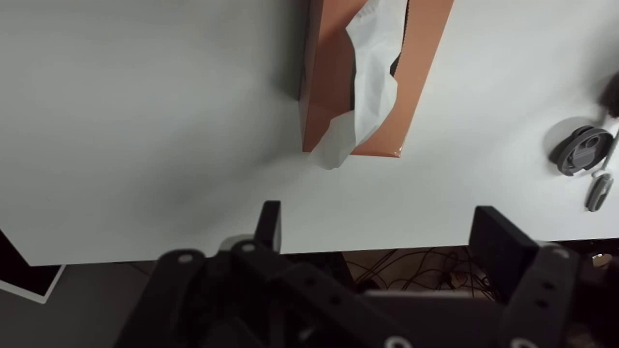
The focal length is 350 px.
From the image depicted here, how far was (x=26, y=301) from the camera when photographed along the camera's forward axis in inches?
47.81

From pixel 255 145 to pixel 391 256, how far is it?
178.6 centimetres

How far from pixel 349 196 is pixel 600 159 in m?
0.426

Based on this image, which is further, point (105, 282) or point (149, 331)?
point (105, 282)

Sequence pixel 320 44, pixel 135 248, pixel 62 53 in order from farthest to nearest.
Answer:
pixel 135 248, pixel 62 53, pixel 320 44

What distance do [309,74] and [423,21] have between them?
116 mm

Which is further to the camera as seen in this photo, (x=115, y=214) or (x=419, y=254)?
(x=419, y=254)

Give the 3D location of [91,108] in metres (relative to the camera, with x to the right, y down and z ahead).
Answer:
(-0.295, -0.090, 0.477)

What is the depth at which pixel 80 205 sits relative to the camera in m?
0.587

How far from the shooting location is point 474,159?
59.3 centimetres

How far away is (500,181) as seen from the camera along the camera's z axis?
0.630 meters

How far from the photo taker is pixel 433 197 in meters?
0.643

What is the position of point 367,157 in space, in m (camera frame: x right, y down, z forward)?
(0.090, -0.030, 0.571)

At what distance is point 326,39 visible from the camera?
318 millimetres

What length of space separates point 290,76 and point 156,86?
176 mm

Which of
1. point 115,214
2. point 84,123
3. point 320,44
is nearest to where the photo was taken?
point 320,44

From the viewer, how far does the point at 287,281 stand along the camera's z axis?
0.298 ft

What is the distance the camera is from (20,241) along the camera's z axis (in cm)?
63.4

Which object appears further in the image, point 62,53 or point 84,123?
point 84,123

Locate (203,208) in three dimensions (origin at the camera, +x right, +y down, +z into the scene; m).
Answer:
(-0.186, 0.057, 0.614)

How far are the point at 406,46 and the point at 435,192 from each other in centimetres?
36.4

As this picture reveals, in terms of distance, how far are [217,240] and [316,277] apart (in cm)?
61.1

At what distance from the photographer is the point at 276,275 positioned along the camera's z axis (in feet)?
0.308
